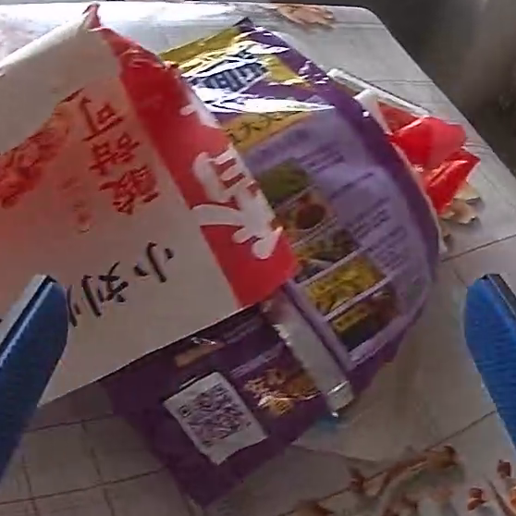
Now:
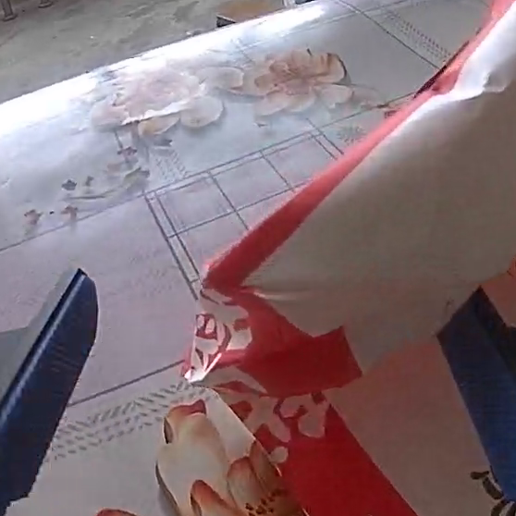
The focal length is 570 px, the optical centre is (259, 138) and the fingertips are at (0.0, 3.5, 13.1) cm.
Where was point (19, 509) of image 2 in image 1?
out of view
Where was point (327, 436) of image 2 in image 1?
out of view
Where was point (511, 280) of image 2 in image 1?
[66, 212]
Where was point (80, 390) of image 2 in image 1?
out of view
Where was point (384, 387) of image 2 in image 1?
out of view
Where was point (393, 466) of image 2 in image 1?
out of view
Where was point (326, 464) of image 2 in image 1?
out of view
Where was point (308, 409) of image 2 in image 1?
out of view
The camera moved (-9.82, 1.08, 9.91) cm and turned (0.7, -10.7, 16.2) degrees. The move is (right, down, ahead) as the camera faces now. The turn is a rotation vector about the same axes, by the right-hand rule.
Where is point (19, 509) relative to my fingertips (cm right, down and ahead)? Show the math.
Same point in image 1: out of view, so can't triangulate
Depth: about 14.6 cm
Right of the camera: about -7.9 cm
Down from the camera: about 12.2 cm
Offset = (right, down, depth) - fingertips = (-7.9, 12.2, 14.6) - (0.0, 3.5, 13.1) = (-7.9, 8.7, 1.5) cm
Between the fingers? no
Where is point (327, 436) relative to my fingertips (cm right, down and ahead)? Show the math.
Same point in image 1: out of view, so can't triangulate
Depth: about 15.0 cm
Right of the camera: about 2.0 cm
Down from the camera: about 8.7 cm
Offset = (right, down, depth) - fingertips = (2.0, 8.7, 15.0) - (0.0, 3.5, 13.1) = (2.0, 5.2, 1.9) cm
Between the fingers? no
